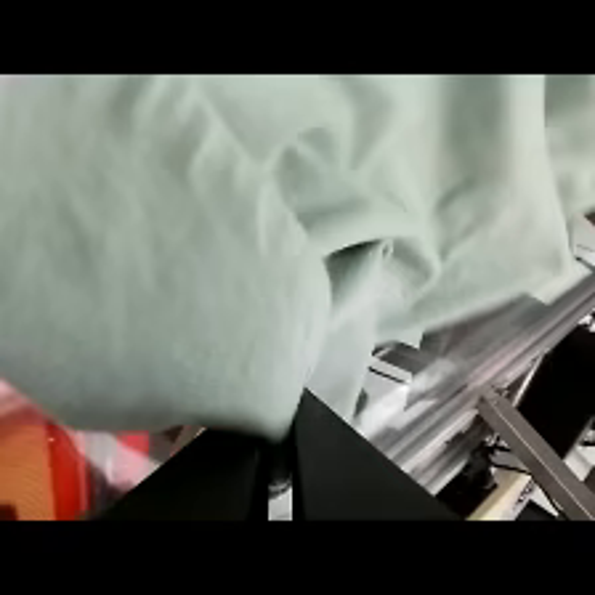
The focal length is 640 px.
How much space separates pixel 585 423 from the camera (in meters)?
0.663

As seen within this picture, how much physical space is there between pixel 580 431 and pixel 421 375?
297 mm

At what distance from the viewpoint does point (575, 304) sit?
725 mm

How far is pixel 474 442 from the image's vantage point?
697mm

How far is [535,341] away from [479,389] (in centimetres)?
11.7

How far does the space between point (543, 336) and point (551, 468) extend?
187 millimetres

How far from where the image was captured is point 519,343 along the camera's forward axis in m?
0.642

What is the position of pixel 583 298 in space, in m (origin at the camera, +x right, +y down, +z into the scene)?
(0.355, -0.010, 0.740)

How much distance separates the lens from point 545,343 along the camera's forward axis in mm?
659

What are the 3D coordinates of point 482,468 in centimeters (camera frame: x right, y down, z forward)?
(22.9, 18.0, 71.2)

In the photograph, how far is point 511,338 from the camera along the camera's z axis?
63.7cm

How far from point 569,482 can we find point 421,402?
0.134m

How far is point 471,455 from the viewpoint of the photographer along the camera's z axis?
2.294 ft

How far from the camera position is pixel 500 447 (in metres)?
0.713

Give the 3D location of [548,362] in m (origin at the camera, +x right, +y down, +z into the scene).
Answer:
(0.290, 0.059, 0.682)

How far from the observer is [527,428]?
1.833 feet
